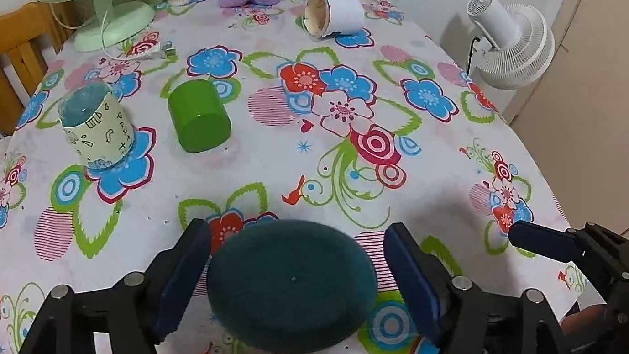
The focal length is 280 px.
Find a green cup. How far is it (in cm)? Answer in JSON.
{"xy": [199, 116], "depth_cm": 22.2}
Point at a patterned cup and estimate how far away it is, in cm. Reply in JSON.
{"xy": [96, 127], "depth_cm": 19.6}
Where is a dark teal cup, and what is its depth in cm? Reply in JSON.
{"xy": [290, 287], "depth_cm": 8.7}
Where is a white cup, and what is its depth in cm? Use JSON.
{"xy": [334, 15], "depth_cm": 36.3}
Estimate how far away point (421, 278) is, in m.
0.077
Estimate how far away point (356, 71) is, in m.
0.355
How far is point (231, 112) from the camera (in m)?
0.291
